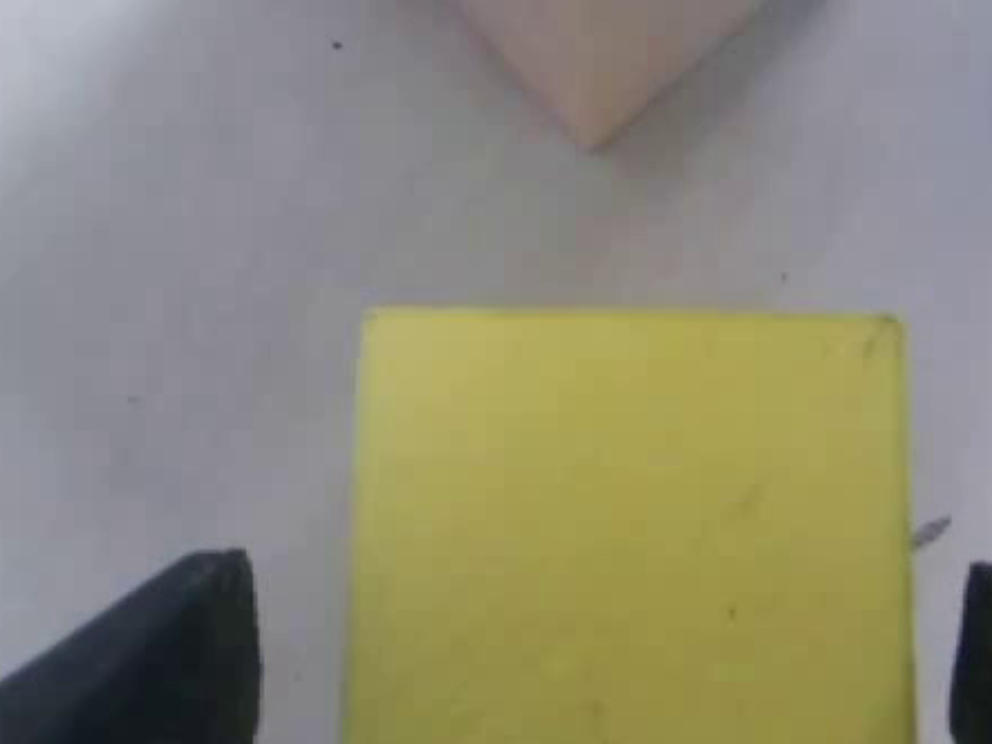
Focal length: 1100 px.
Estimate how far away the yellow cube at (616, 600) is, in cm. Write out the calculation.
Real size: about 5.6 cm
Edges: (353, 597), (911, 605)
Apparent size = sqrt((911 - 353)^2 + (605 - 597)^2) = 558 px
Distance = focal length * real size / apparent size = 1100 * 5.6 / 558 = 11.0 cm
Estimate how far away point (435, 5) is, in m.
0.191
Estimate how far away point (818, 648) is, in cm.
11.1
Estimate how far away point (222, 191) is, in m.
0.186
